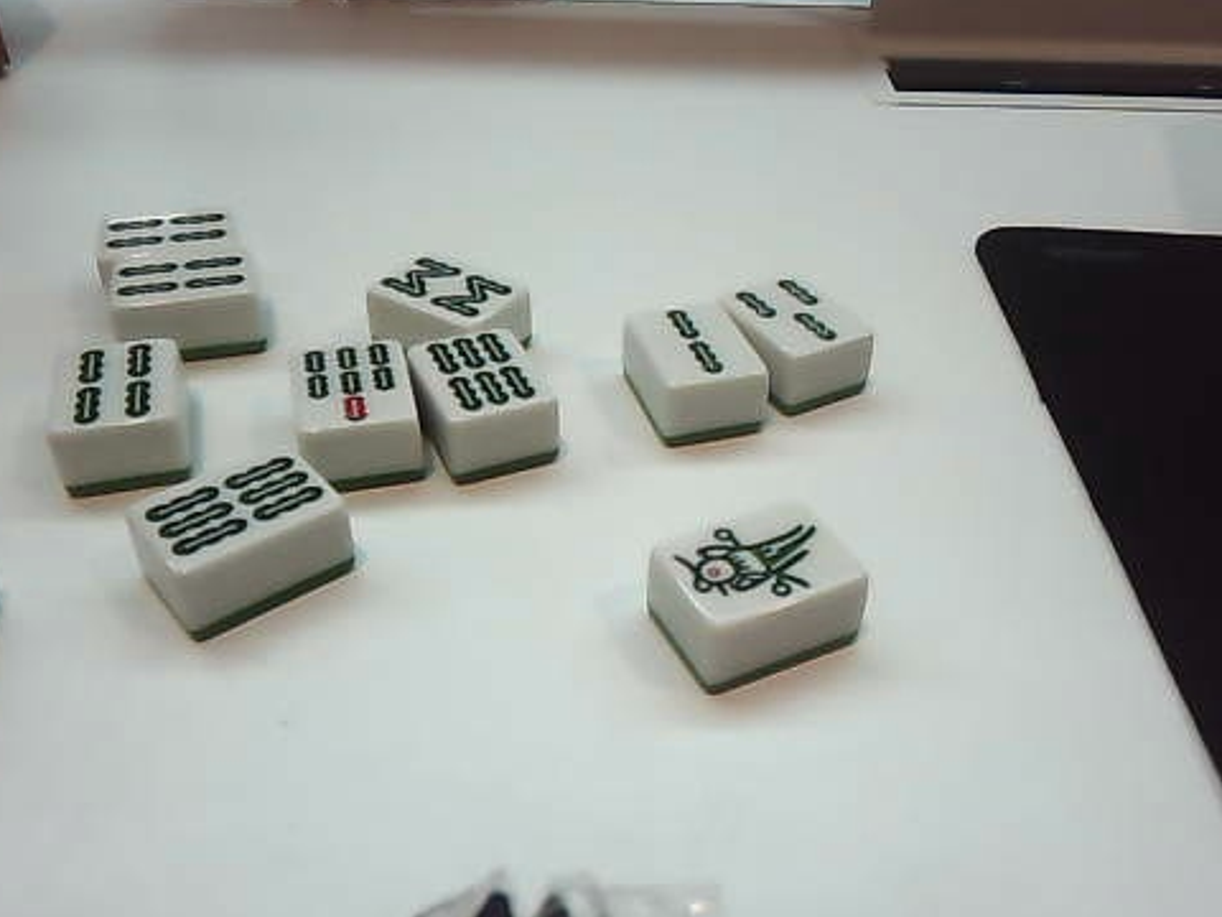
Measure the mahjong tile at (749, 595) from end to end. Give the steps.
True span ≈ 4.7 cm
Endpoints: (662, 629), (849, 556)
Span in the image = √((849 - 662)² + (629 - 556)²) = 201 px
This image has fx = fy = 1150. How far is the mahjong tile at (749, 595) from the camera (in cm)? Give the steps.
Distance = focal length × true span / span in the image = 1150 × 4.7 / 201 = 26.9 cm
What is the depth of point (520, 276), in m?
0.42
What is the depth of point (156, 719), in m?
0.26
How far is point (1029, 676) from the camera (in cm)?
27.4
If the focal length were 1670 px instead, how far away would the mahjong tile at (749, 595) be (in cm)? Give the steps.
Distance = focal length × true span / span in the image = 1670 × 4.7 / 201 = 39.0 cm
